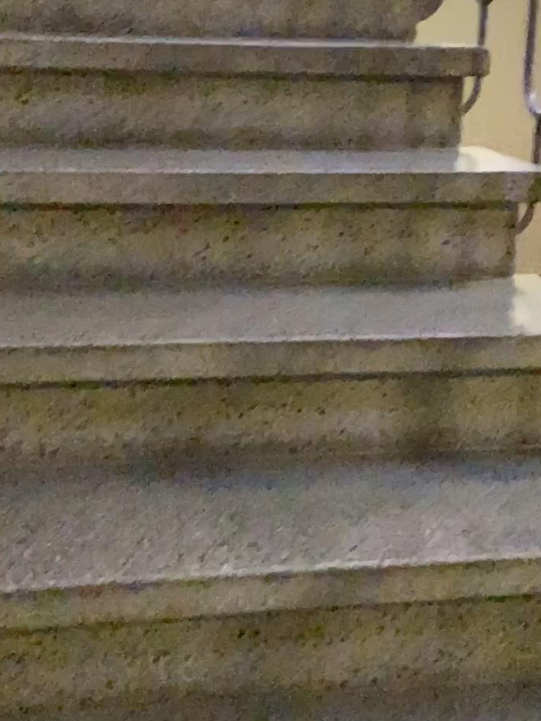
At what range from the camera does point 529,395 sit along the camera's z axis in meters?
1.64

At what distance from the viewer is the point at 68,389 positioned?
156 centimetres

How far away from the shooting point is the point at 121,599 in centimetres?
128

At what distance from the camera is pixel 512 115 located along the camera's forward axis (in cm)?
207

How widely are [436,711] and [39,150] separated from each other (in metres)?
1.01

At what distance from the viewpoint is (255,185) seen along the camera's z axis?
70.6 inches

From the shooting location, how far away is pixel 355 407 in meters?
1.61

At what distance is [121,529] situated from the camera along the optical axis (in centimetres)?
136

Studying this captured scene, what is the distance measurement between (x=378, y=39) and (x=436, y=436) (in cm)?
88

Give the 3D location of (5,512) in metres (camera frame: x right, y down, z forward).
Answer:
(-0.30, 0.17, 1.39)

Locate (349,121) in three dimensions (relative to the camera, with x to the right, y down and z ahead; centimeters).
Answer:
(13, -40, 206)

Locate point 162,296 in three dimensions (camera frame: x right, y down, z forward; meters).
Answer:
(-0.14, -0.09, 1.66)

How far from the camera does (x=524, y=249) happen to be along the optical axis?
6.42 ft

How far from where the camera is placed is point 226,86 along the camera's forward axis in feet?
6.87
